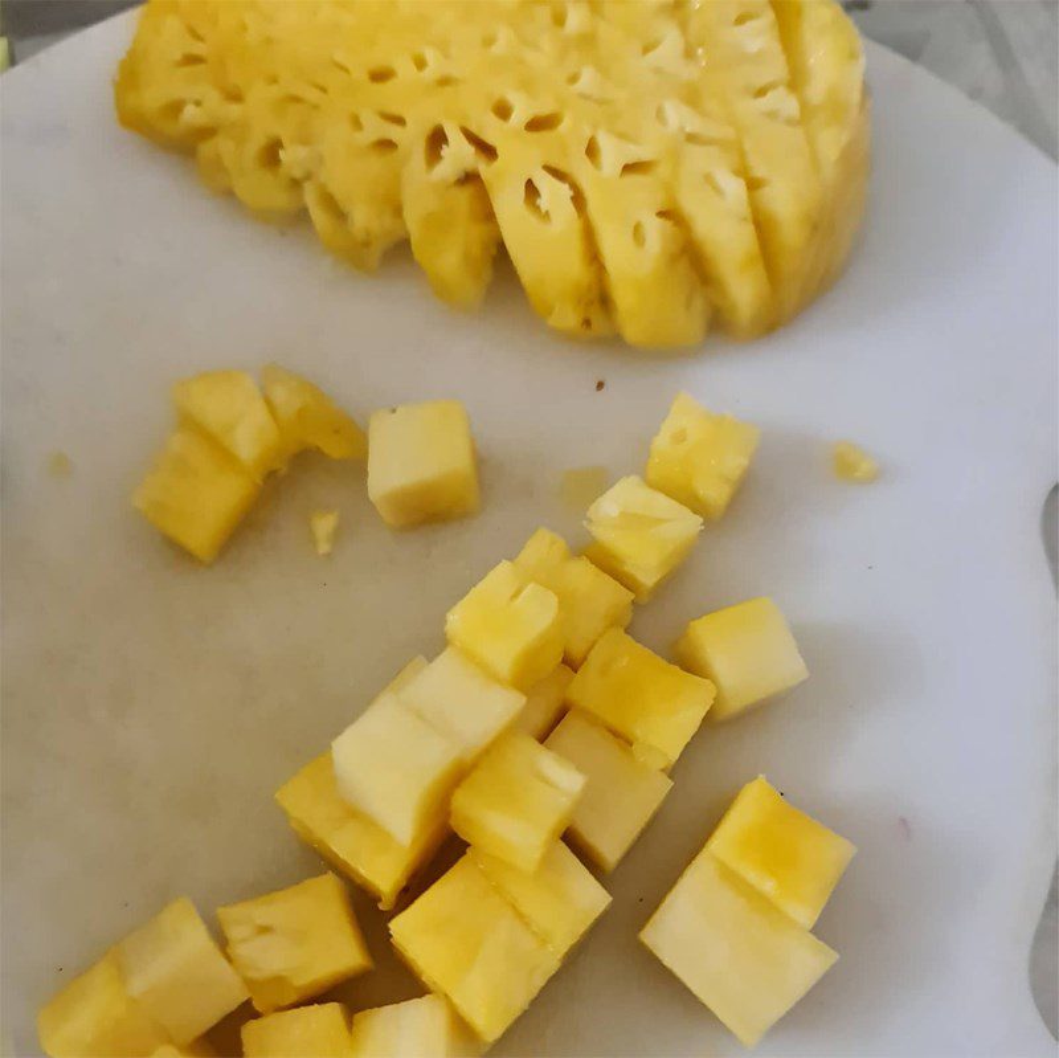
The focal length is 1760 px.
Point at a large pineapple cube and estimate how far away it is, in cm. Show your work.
Location: (735, 947)
Opposite edges: (671, 891), (793, 1003)
Size in pixels = sqrt((793 - 671)^2 + (1003 - 891)^2) = 166 px
Real size: about 2.7 cm
Depth = focal length * real size / size in pixels = 1760 * 2.7 / 166 = 28.6 cm
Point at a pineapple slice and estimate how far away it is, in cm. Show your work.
Location: (294, 942)
Opposite edges: (232, 959), (358, 926)
Size in pixels = sqrt((358 - 232)^2 + (959 - 926)^2) = 130 px
Real size: about 2.1 cm
Depth = focal length * real size / size in pixels = 1760 * 2.1 / 130 = 28.4 cm
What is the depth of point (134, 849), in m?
0.301
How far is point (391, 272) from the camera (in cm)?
35.1
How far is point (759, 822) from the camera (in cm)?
28.9
